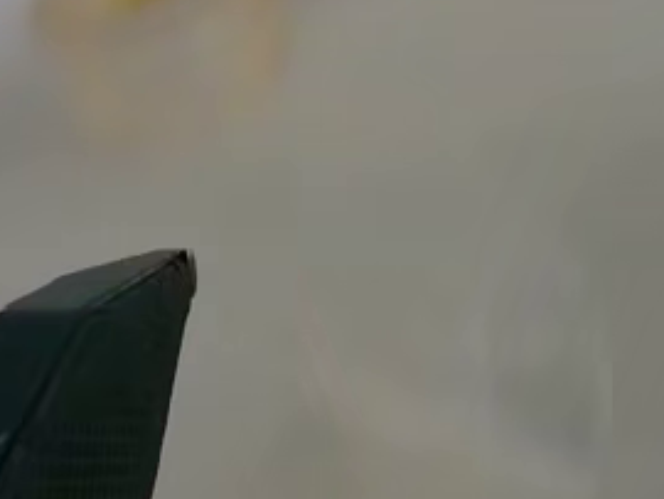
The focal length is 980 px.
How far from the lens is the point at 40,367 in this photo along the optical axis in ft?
0.232

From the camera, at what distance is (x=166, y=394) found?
0.096 meters

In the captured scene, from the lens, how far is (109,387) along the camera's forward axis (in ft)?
0.259

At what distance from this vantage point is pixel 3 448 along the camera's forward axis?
0.212 ft
